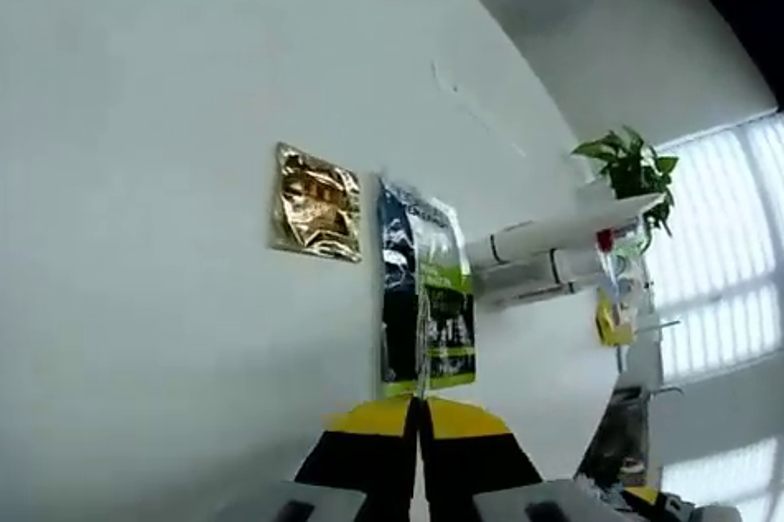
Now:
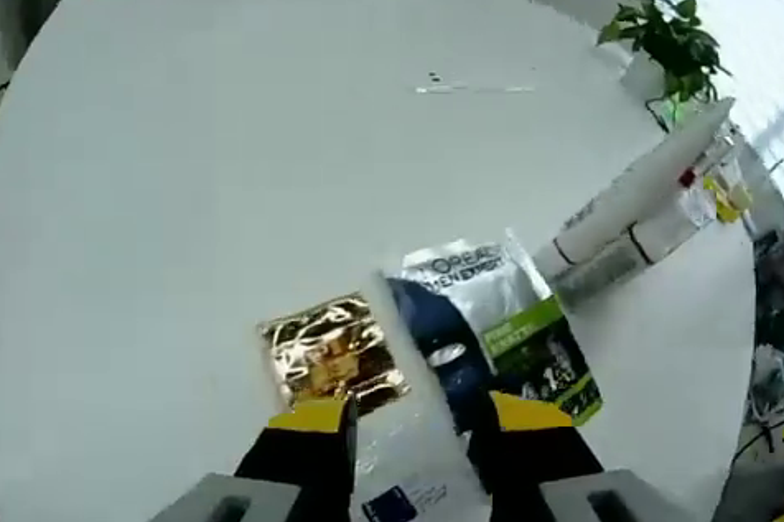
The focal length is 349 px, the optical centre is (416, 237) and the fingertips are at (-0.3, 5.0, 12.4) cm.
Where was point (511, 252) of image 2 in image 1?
[454, 227]
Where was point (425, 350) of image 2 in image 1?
[383, 245]
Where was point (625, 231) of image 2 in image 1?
[547, 251]
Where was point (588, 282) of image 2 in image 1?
[501, 279]
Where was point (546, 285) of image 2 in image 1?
[468, 266]
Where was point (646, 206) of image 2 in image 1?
[570, 240]
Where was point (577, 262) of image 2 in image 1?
[501, 259]
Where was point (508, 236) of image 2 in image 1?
[453, 215]
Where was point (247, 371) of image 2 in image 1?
[256, 169]
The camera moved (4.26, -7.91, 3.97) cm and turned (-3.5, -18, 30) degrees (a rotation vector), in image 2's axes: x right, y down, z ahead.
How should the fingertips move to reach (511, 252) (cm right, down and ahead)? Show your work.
Match in image 1: (454, 227)
Lens distortion: small
Without the rotation = (454, 227) rotated by (3.5, 18, -30) degrees = (551, 155)
Shift in y = 155 − 252 = -97 px
Pixels from centre = 155 − 237 = -82 px
Depth = (focal length × move down − pixels from centre × move ahead) ÷ shift = (349 × (-7.91) − (-82) × 3.97) ÷ (-97) = (-2760.59 − (-325.54)) ÷ (-97) = -2435.05 ÷ (-97) = 25.1 cm
Right of the camera ≈ 7.0 cm
Down from the camera ≈ 1.1 cm
Offset = (right, down, depth) − fingertips = (7.0, 1.1, 25.1) − (-0.3, 5.0, 12.4) = (7.3, -3.9, 12.7) cm
If I closed now, would that point be between the fingertips? no
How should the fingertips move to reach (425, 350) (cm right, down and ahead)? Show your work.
Match in image 1: (383, 245)
Lens distortion: small
Without the rotation = (383, 245) rotated by (3.5, 18, -30) degrees = (492, 211)
Shift in y = 211 − 350 = -139 px
Pixels from centre = 211 − 237 = -26 px
Depth = (focal length × move down − pixels from centre × move ahead) ÷ shift = (349 × (-7.91) − (-26) × 3.97) ÷ (-139) = (-2760.59 − (-103.22)) ÷ (-139) = -2657.37 ÷ (-139) = 19.1 cm
Right of the camera ≈ 0.6 cm
Down from the camera ≈ 6.4 cm
Offset = (right, down, depth) − fingertips = (0.6, 6.4, 19.1) − (-0.3, 5.0, 12.4) = (0.9, 1.4, 6.7) cm
If I closed now, would that point be between the fingertips? no
